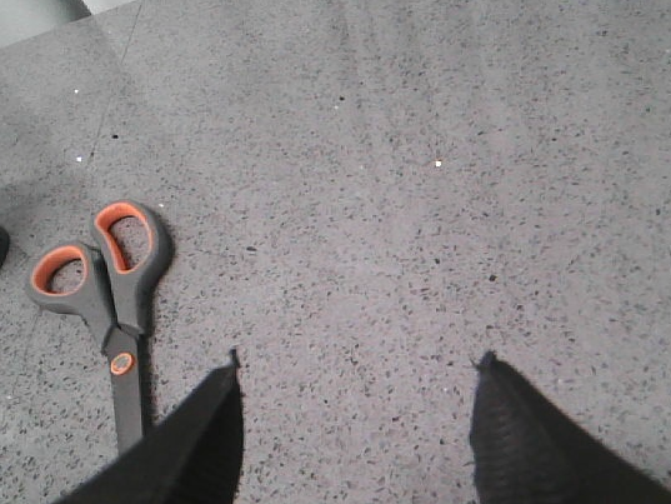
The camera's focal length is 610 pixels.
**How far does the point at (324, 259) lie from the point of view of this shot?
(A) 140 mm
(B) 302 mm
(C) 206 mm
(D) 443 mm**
B

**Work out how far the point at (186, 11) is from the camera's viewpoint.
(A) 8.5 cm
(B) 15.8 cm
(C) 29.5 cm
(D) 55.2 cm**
D

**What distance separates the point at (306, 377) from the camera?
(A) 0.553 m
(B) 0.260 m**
B

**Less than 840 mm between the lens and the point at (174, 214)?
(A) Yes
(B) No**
A

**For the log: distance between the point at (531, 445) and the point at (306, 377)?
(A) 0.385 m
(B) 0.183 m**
B

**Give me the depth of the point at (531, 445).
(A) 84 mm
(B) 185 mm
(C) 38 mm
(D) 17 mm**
A

